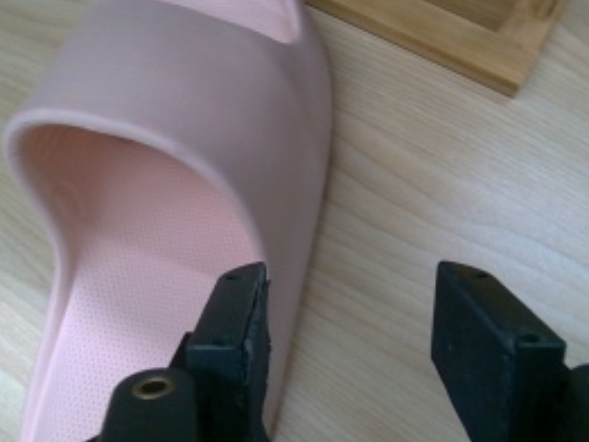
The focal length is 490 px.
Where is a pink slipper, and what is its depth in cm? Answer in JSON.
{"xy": [170, 127], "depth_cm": 14.0}
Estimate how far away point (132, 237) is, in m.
0.189
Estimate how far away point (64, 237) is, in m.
0.176
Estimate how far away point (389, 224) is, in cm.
21.2
